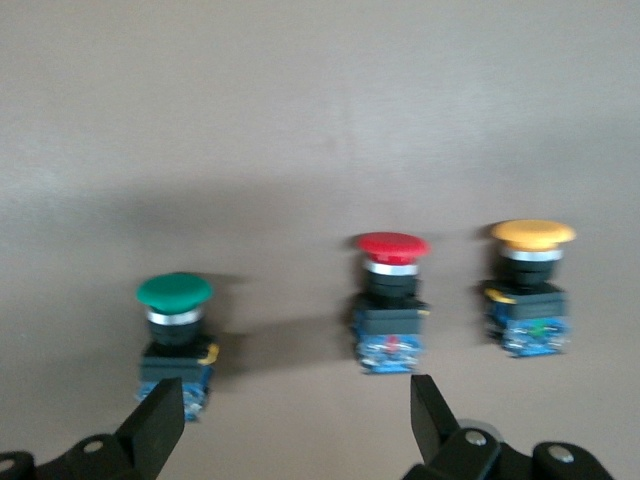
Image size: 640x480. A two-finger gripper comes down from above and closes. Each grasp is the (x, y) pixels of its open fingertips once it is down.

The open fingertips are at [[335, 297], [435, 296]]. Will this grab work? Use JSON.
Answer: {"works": true}

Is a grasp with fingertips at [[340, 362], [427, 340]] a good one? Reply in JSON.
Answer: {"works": true}

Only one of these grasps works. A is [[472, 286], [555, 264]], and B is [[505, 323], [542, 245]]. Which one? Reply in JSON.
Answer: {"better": "A", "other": "too_narrow"}

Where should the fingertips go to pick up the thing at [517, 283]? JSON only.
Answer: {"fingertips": [[470, 289], [560, 278]]}

